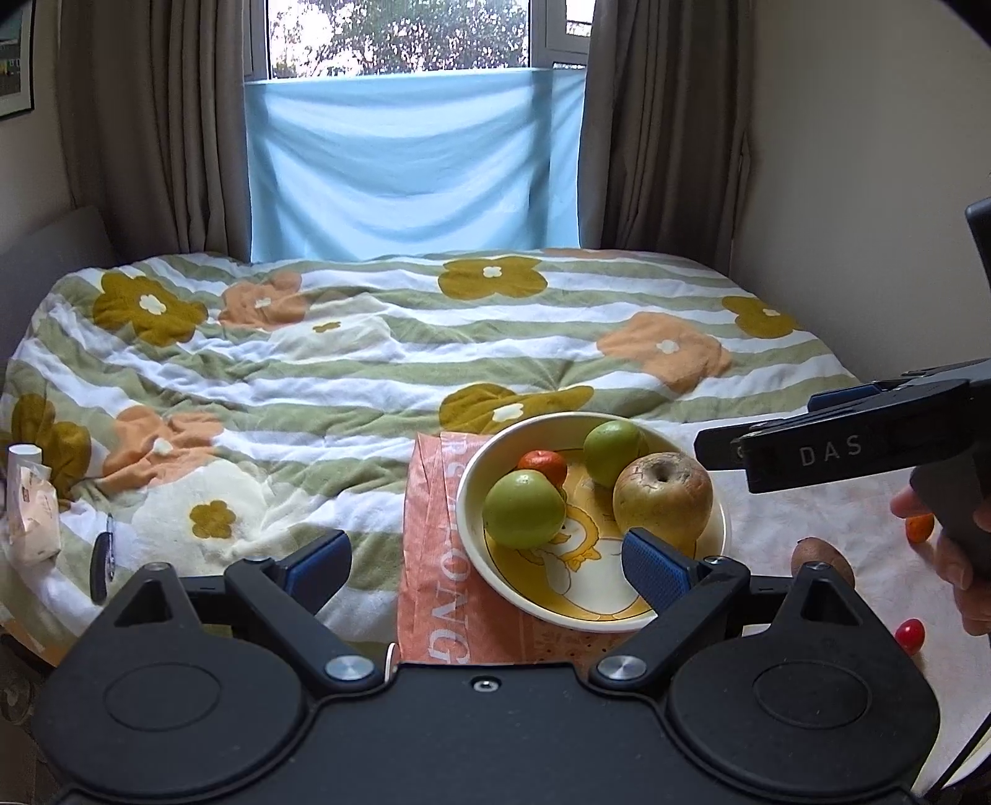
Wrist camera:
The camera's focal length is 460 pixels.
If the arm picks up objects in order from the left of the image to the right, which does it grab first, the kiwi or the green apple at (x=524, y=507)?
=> the green apple
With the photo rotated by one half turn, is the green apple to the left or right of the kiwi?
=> right
